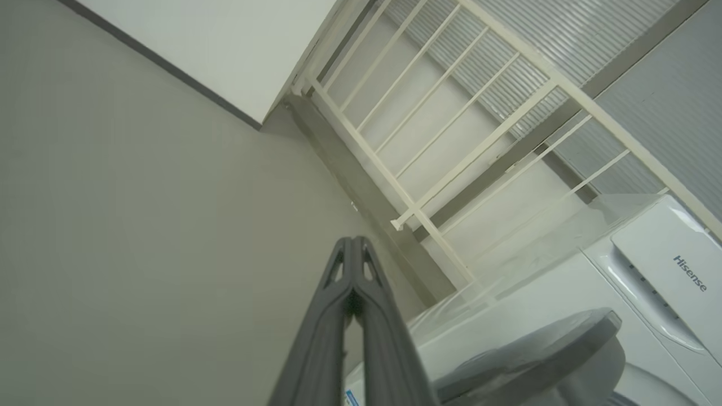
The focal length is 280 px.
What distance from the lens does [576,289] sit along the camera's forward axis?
393 mm

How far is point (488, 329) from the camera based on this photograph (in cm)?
45.2

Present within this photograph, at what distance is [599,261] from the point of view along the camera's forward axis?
15.00 inches

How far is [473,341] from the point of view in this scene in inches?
18.20

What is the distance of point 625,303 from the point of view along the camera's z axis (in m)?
0.365

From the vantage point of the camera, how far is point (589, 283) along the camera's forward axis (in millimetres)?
385

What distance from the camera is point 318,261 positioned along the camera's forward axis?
1.080 meters

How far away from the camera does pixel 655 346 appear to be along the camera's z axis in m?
0.346

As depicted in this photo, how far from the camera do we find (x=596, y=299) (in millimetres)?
379
